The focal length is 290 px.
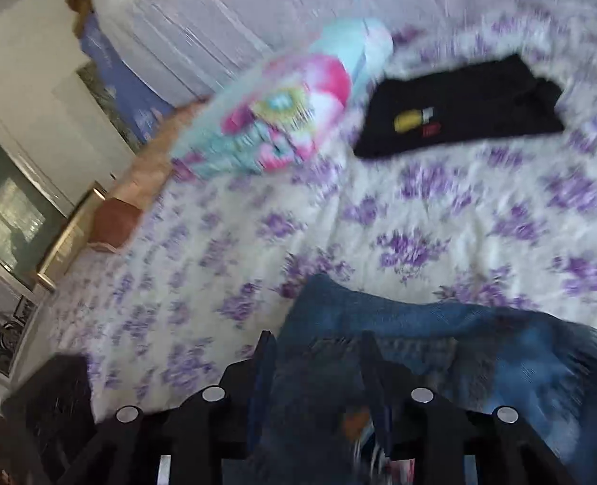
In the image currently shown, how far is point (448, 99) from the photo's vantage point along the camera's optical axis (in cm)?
31.6

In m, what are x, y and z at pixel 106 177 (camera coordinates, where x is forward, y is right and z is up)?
(1.424, -1.126, 0.399)

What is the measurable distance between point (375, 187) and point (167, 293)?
311 mm

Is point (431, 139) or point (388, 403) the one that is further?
point (431, 139)

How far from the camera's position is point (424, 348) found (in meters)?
0.133

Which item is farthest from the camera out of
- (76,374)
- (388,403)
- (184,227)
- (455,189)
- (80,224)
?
(80,224)

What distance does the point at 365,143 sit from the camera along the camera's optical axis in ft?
1.225

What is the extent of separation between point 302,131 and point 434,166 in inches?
7.16

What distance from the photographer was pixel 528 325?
0.336ft

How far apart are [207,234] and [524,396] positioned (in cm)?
42.6

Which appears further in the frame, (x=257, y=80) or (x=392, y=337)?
(x=257, y=80)

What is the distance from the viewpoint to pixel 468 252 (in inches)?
8.21

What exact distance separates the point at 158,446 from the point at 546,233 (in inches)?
10.86

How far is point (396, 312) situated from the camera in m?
0.162

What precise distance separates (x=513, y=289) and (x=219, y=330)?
0.266 m

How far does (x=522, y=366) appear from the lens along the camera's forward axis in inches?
3.51

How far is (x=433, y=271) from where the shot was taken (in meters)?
0.217

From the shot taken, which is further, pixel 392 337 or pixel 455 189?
pixel 455 189

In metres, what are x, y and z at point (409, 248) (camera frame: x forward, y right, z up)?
(0.243, 0.096, -0.004)

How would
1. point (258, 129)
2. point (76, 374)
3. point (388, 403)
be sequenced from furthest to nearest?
point (258, 129) > point (76, 374) > point (388, 403)

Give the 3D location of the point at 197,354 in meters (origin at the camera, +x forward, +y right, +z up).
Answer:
(0.270, -0.104, -0.112)

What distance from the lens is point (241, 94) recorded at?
0.497 metres

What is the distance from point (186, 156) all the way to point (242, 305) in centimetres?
43.9
